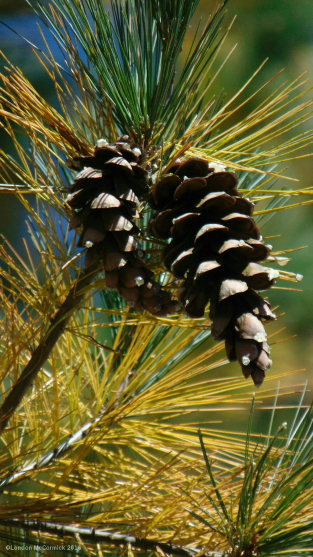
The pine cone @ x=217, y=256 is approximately 5.1 cm in width.
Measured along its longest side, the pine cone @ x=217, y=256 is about 13.0 cm.
